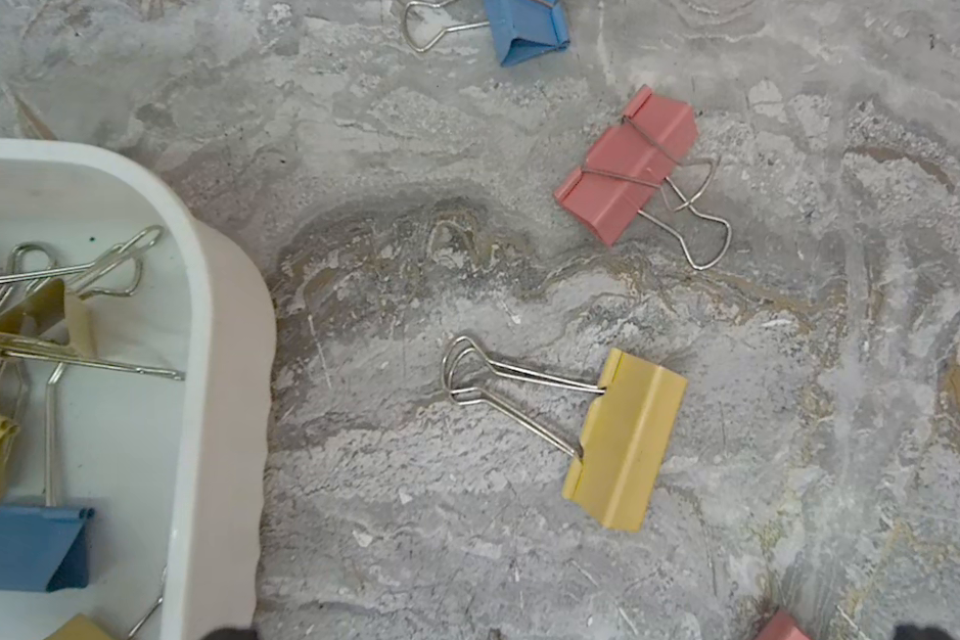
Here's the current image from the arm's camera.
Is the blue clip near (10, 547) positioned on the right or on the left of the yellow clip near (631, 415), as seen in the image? Left
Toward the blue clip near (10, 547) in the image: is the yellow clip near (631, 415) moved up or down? Down
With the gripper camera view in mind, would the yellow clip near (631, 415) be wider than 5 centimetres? No
